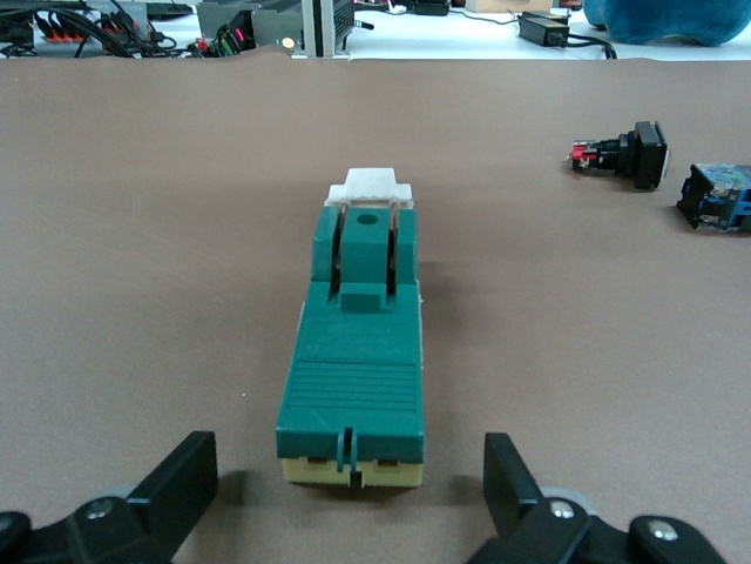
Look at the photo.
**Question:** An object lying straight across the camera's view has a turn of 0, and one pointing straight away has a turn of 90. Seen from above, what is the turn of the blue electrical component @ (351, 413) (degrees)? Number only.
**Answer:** 87

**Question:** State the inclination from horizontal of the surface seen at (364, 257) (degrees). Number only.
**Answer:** 68

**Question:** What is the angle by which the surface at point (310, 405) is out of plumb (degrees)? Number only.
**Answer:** 88

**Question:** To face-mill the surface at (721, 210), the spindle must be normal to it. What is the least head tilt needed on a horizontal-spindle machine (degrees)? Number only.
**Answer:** 3

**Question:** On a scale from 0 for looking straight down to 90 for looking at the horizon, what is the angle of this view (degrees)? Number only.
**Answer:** 53

